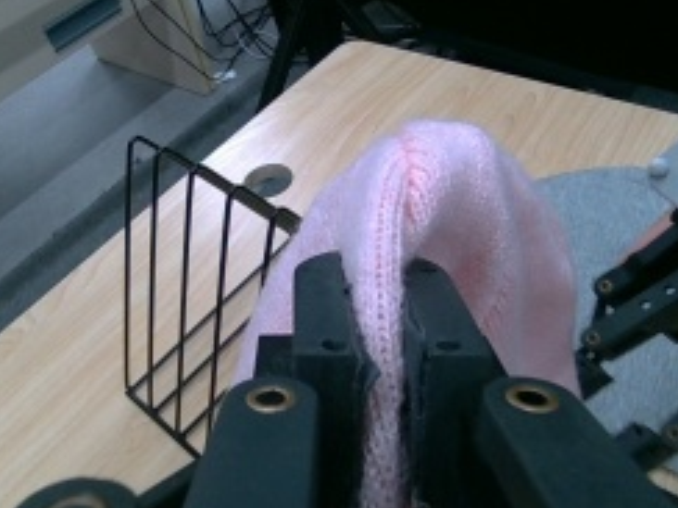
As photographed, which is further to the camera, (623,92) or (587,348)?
(623,92)

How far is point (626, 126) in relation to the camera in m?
0.567

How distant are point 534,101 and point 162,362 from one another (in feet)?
1.413

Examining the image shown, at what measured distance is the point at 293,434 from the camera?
0.063 meters

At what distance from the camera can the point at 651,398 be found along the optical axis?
1.285 feet

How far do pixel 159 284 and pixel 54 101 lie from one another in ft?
5.470

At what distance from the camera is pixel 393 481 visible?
8.1 centimetres

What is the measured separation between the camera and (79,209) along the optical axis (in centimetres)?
151.8

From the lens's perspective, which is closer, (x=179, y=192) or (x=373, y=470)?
(x=373, y=470)

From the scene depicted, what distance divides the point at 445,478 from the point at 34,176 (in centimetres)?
180.3

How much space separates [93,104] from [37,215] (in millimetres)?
494

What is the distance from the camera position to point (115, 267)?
53.5 cm

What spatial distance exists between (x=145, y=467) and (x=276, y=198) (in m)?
0.269

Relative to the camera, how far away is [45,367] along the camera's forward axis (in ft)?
1.545

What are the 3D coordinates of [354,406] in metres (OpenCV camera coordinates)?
(0.002, 0.020, 0.077)

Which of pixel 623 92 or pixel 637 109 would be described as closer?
pixel 637 109

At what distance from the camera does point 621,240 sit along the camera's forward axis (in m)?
0.477

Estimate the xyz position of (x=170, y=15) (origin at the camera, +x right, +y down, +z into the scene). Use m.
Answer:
(-0.462, -0.654, 1.638)

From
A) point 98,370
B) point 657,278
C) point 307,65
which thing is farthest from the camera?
point 307,65

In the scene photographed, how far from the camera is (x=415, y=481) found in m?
0.083

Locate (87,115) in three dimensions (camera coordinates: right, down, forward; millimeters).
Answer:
(-773, -426, 1816)

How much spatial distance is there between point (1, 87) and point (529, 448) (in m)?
1.536

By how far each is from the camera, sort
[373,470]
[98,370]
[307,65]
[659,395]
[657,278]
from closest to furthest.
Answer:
[373,470]
[657,278]
[659,395]
[98,370]
[307,65]
